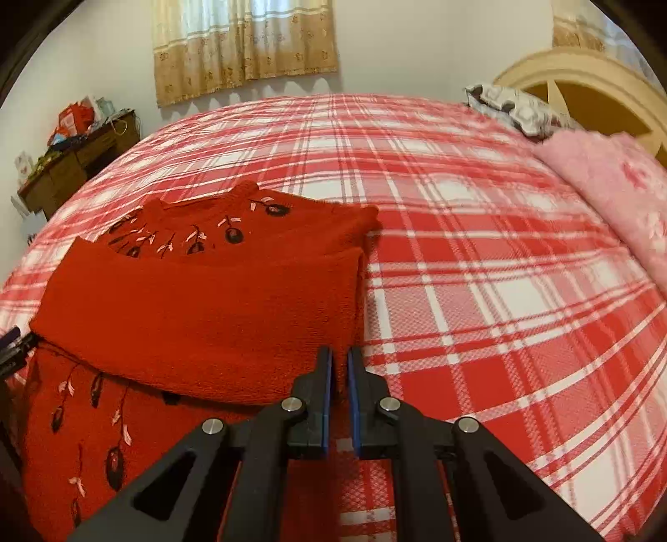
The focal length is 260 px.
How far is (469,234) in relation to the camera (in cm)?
22.9

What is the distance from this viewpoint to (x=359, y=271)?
0.562ft

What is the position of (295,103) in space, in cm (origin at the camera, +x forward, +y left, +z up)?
(78.4, 15.3, 69.5)

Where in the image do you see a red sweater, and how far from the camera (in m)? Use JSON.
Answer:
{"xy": [200, 317], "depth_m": 0.150}

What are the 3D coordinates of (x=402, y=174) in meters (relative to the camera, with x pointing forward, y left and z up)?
(0.311, -0.088, 0.149)

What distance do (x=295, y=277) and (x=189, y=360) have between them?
0.086m

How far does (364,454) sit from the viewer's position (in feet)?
0.221

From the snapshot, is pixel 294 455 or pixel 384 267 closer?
pixel 294 455

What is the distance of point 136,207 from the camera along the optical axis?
11.91 inches

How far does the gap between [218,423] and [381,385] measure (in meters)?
0.061

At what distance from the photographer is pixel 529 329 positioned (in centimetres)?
15.0

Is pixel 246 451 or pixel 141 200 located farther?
pixel 141 200

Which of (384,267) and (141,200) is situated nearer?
(384,267)

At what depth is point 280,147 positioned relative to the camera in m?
0.400

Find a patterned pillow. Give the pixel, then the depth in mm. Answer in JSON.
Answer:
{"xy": [517, 109], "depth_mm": 589}

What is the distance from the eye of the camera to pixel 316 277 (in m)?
0.164

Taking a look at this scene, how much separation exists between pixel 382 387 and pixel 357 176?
0.913 feet

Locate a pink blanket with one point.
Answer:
(617, 200)

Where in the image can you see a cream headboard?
[583, 79]

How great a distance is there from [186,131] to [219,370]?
0.904 meters

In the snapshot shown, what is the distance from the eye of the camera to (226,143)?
1.522ft
